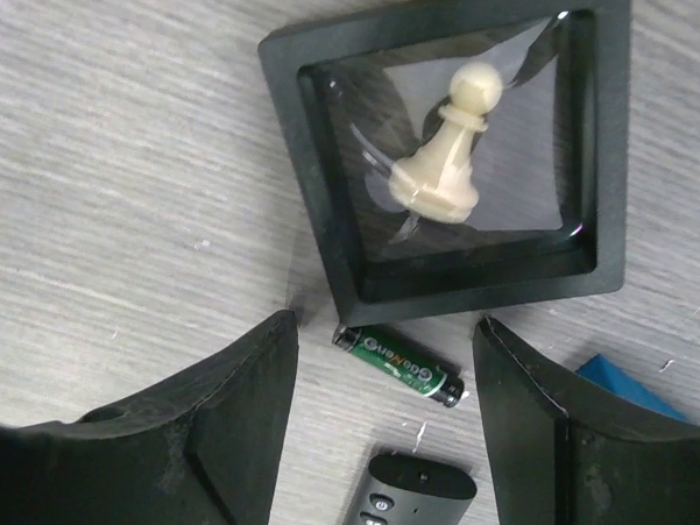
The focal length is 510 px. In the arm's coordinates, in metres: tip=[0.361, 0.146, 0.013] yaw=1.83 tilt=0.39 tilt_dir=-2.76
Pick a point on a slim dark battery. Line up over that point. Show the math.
Slim dark battery: pixel (368, 343)
Where the gripper would land: (383, 321)
Offset right in the picture ≈ -0.005 m
Offset up in the picture ≈ -0.006 m
Picture right, in the arm's axes = (cos(yaw), sin(yaw)) = (cos(1.83), sin(1.83)) = (-0.256, 0.967)
Picture up, in the arm's axes = (-sin(yaw), cos(yaw)) = (-0.967, -0.256)
Move = offset right × picture right + offset up × picture up = -0.005 × (-0.256, 0.967) + (-0.006) × (-0.967, -0.256) = (0.007, -0.003) m
Goal = tip + move = (0.361, 0.146) + (0.007, -0.003) = (0.368, 0.143) m
Length of the move = √(0.007² + (-0.003)²) = 0.008 m
Lined up before the move (within 0.02 m)? 0.008 < 0.02, so yes
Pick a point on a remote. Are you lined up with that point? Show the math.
Remote: pixel (417, 492)
Where the gripper would land: (383, 321)
Offset right in the picture ≈ 0.012 m
Offset up in the picture ≈ -0.065 m
Picture right, in the arm's axes = (cos(yaw), sin(yaw)) = (cos(1.83), sin(1.83)) = (-0.256, 0.967)
Picture up, in the arm's axes = (-sin(yaw), cos(yaw)) = (-0.967, -0.256)
Move = offset right × picture right + offset up × picture up = 0.012 × (-0.256, 0.967) + (-0.065) × (-0.967, -0.256) = (0.060, 0.028) m
Goal = tip + move = (0.361, 0.146) + (0.060, 0.028) = (0.421, 0.174) m
Length of the move = √(0.060² + 0.028²) = 0.066 m
Lined up (within 0.02 m)? 0.066 ≥ 0.02, so no
